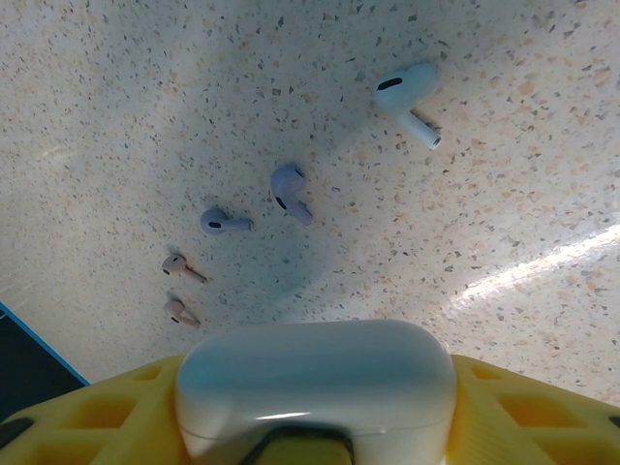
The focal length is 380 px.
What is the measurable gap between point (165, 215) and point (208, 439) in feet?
0.70

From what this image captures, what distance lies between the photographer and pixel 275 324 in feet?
0.88

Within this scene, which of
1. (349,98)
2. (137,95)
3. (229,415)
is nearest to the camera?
(229,415)

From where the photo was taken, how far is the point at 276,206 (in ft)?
0.68

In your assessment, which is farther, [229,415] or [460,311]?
[460,311]

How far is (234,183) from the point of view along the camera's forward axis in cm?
21.1

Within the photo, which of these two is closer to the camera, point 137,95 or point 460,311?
point 460,311

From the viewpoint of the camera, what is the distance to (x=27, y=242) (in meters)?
0.40

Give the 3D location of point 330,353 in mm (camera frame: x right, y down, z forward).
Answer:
(4, 21, 70)

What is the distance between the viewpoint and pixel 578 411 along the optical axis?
0.06 m

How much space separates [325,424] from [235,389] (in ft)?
0.06

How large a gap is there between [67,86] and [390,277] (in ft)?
0.74

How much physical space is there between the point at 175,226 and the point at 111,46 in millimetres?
112

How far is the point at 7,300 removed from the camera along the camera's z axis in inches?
21.64

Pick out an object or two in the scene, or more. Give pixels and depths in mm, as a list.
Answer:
- table (145,97): 207 mm
- earbuds (292,189): 184 mm

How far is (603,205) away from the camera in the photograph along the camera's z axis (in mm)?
134

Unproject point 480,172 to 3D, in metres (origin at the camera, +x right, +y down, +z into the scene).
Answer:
(0.066, -0.025, 0.148)

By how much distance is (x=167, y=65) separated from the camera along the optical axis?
189 millimetres
